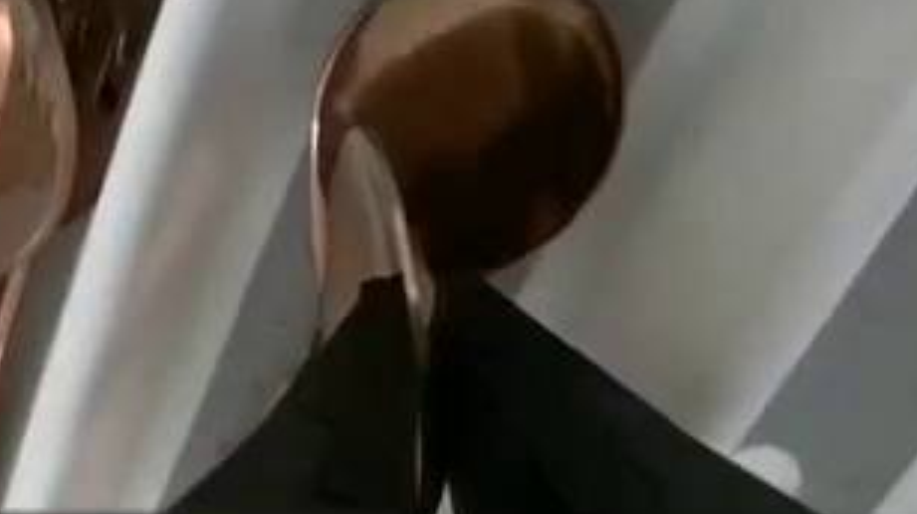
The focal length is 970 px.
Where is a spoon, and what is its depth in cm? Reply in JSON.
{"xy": [470, 73], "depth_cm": 11.7}
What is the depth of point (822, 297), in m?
0.127
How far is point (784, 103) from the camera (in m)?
0.119
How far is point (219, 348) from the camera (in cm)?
14.3
